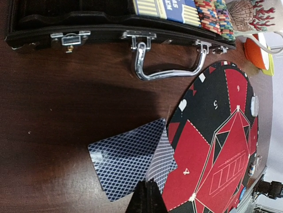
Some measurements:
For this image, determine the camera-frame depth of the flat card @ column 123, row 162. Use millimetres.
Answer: 132 millimeters
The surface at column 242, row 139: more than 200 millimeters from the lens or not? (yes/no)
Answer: yes
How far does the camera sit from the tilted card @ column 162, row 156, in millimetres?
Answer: 136 millimeters
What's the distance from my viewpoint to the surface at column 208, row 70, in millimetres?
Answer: 208 millimeters
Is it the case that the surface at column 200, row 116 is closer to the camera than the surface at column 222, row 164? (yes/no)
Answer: yes
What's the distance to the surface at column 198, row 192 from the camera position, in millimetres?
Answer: 213 millimeters
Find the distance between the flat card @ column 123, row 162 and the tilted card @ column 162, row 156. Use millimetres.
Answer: 37 millimeters
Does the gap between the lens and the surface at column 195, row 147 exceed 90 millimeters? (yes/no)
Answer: yes
